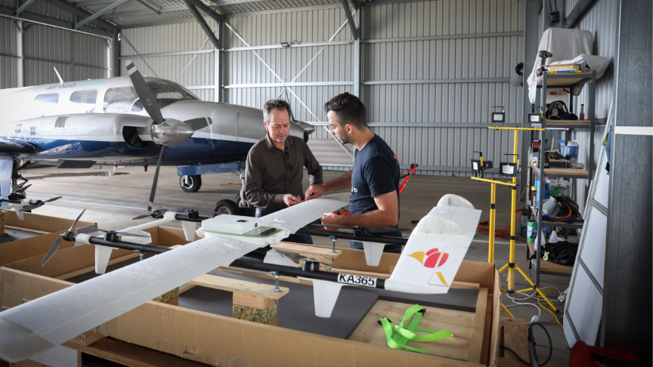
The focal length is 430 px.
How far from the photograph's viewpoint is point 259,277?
2.97m

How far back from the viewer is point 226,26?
19359 millimetres

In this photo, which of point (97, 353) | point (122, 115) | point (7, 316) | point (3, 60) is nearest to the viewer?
point (7, 316)

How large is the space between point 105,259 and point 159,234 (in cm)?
164

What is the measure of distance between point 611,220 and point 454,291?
0.99 metres

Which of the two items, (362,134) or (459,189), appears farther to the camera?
(459,189)

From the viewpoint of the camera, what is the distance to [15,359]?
1065mm

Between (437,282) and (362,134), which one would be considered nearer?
(437,282)

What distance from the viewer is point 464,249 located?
1585 mm

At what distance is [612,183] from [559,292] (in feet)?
7.76

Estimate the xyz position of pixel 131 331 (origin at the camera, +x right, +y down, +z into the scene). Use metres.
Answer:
(-0.91, 0.70, 2.00)

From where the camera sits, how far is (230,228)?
213 centimetres

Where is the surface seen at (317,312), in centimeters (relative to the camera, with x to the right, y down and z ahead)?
(-4, 56, 185)

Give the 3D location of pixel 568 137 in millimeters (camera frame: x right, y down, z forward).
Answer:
(4444, -853, 7812)

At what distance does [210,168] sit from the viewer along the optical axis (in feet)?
27.9

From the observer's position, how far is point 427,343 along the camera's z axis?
6.77 feet

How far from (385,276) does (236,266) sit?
1.16 m

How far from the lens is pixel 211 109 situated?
305 inches

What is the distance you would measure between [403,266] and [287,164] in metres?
2.00

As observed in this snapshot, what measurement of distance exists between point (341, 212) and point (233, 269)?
859 millimetres

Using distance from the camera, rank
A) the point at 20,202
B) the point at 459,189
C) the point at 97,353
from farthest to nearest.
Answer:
the point at 459,189 → the point at 20,202 → the point at 97,353

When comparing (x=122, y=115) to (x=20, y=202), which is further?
(x=122, y=115)

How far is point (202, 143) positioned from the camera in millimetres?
7656
